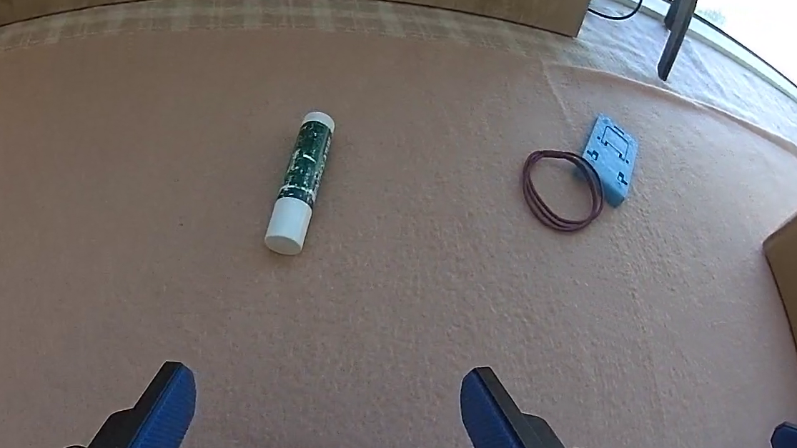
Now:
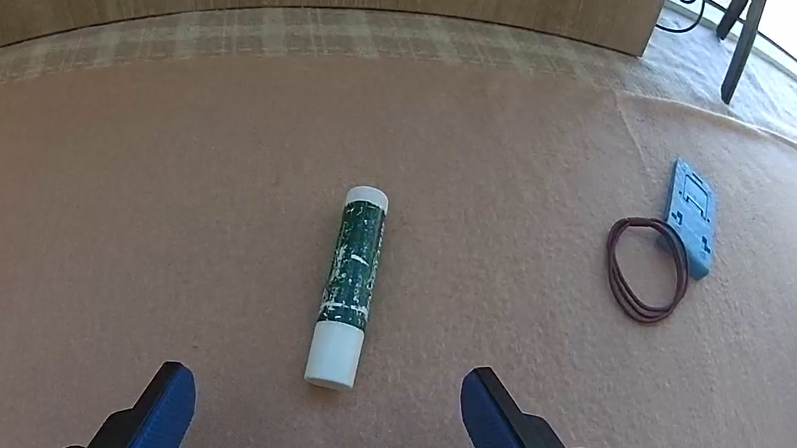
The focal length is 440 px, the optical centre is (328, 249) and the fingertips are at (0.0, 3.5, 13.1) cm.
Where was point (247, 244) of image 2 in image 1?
[223, 155]
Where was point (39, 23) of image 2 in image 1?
[57, 1]
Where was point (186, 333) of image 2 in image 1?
[173, 215]
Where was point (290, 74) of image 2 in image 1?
[263, 42]
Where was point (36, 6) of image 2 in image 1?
out of view
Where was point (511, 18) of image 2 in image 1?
[452, 3]
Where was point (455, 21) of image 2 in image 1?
[404, 6]
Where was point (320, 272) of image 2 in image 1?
[280, 173]
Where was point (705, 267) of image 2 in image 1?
[621, 195]
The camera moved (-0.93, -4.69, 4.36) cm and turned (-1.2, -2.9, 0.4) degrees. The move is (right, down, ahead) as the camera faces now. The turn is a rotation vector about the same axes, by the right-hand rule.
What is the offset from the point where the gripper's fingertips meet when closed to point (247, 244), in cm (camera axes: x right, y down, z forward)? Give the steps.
Match in image 1: (223, 155)
Lens distortion: small
Without the rotation = (223, 155) rotated by (1.2, 2.9, -0.4) degrees = (245, 147)
Disparity in y = 147 - 244 = -97 px
Pixels from centre = 147 - 249 = -102 px
Depth = (focal length * move down - pixels from centre * move ahead) / disparity = (440 * (-4.69) - (-102) * 4.36) / (-97) = (-2063.6 - (-444.72)) / (-97) = -1618.88 / (-97) = 16.7 cm
Right of the camera = (x - centre x) * depth / focal length = (247 - 328) * 16.7 / 440 = -3.1 cm
Down from the camera = (y - centre y) * depth / focal length = (244 - 249) * 16.7 / 440 = -0.2 cm
Offset = (right, down, depth) - fingertips = (-3.1, -0.2, 16.7) - (0.0, 3.5, 13.1) = (-3.1, -3.7, 3.6) cm
Would the fingertips close on that exact spot? no
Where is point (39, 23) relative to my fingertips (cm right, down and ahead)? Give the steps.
Match in image 1: (57, 1)
Lens distortion: too large to triangulate
Estimated depth: about 20.8 cm
Right of the camera: about -18.4 cm
Down from the camera: about -14.4 cm
Offset = (right, down, depth) - fingertips = (-18.4, -14.4, 20.8) - (0.0, 3.5, 13.1) = (-18.4, -17.9, 7.7) cm
Would the fingertips close on that exact spot? no
